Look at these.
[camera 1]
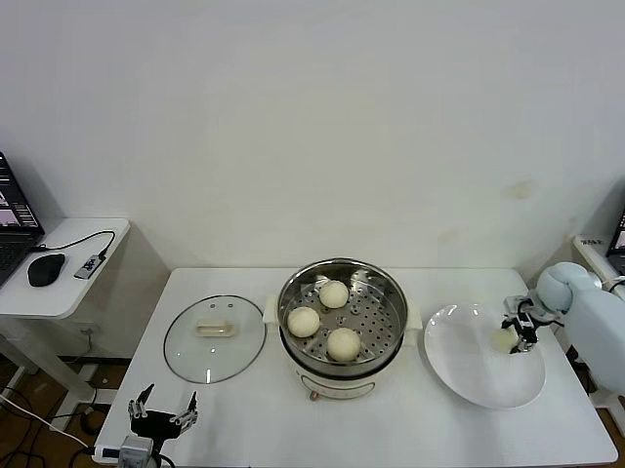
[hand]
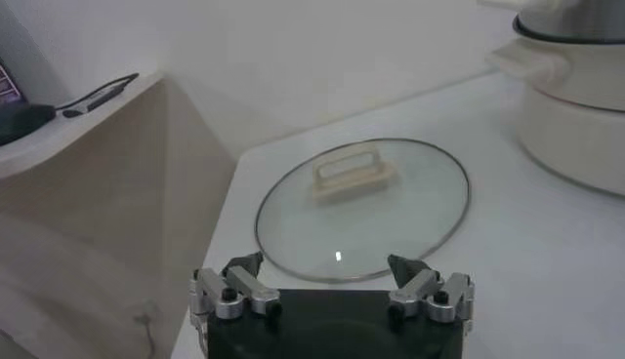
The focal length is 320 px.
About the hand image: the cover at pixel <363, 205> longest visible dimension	26.9cm
